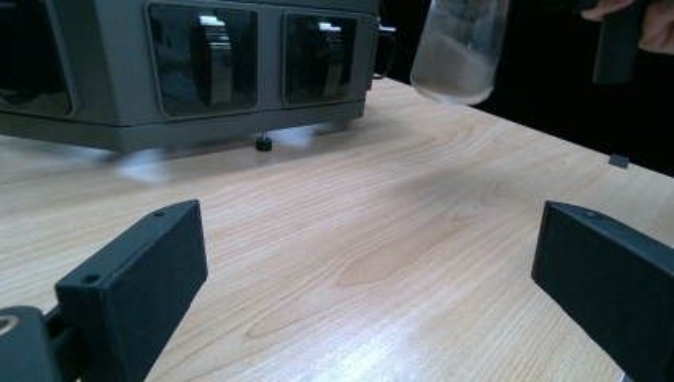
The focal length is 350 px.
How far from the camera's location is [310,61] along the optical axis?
0.336 m

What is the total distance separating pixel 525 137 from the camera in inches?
20.04

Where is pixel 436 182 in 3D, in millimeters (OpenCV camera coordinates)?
(101, -8, 343)

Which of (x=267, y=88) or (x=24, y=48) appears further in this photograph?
(x=267, y=88)

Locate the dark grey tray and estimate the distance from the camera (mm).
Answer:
(97, 120), 265 mm

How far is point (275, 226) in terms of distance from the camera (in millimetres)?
247

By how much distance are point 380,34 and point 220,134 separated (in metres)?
0.239

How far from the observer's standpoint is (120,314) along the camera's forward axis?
6.1 centimetres

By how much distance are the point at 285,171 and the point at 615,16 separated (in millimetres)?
306

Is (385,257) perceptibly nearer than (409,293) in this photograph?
No

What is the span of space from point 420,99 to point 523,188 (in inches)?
12.67

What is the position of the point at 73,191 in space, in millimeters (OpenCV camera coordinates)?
(-193, 1, 252)

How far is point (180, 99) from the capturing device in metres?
0.282

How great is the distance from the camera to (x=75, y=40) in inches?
9.39

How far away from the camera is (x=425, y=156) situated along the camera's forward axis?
0.396m

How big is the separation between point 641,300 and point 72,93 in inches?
13.07

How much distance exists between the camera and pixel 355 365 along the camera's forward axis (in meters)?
0.162
